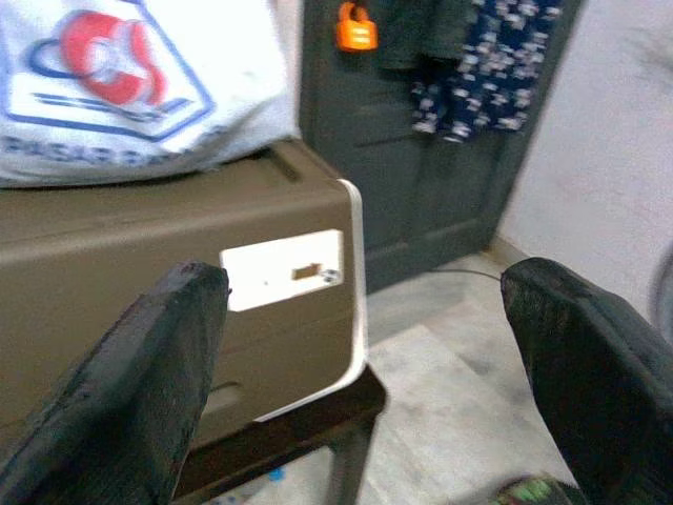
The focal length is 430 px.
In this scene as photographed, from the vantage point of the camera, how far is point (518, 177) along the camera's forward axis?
130.8 centimetres

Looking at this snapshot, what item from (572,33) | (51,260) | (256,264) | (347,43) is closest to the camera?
(51,260)

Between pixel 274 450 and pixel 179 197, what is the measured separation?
27.4 centimetres

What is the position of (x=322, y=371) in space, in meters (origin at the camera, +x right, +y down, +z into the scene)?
(-0.015, 0.114, 0.396)

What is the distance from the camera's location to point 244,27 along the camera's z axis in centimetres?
37.0

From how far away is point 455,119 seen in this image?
892 millimetres

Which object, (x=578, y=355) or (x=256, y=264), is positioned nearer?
(x=578, y=355)

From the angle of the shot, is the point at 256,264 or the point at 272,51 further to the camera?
the point at 272,51

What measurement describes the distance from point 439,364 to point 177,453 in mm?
1053

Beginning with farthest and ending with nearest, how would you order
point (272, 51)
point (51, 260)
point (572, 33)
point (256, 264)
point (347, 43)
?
point (572, 33)
point (347, 43)
point (272, 51)
point (256, 264)
point (51, 260)

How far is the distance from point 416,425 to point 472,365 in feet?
0.755

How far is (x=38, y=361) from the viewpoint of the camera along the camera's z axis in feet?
0.887

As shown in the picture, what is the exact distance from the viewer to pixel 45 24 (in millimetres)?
274

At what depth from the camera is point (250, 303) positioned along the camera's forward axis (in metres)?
0.330

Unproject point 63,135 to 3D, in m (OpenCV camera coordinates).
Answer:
(-0.197, -0.082, 0.302)

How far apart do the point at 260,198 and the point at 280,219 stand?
2.7cm

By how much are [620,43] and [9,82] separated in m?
1.231

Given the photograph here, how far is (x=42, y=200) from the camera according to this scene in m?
0.317

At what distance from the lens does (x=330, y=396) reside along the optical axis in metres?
0.495

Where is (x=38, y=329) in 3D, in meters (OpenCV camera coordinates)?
(-0.189, 0.051, 0.265)

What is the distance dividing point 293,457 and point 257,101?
370 mm

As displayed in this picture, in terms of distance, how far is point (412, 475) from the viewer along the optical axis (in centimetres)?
85.6

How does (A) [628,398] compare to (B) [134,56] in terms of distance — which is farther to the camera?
(B) [134,56]
